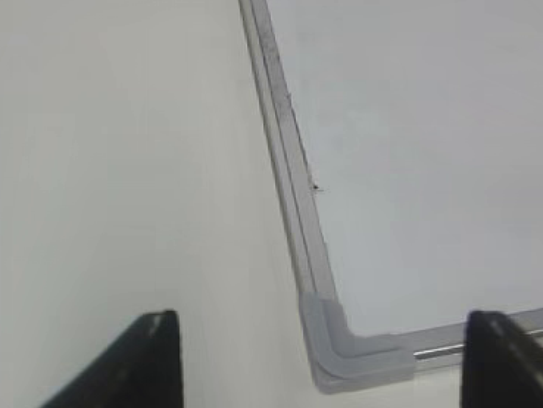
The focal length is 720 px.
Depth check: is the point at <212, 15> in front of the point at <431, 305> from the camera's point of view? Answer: No
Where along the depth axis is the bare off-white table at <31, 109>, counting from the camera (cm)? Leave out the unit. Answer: 48.4
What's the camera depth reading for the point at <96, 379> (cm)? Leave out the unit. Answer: 9.6
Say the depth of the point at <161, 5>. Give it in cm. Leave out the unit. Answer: 53.5
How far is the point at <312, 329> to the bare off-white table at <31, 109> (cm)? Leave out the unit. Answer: 24.6
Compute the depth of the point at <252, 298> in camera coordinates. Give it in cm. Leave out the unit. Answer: 39.1
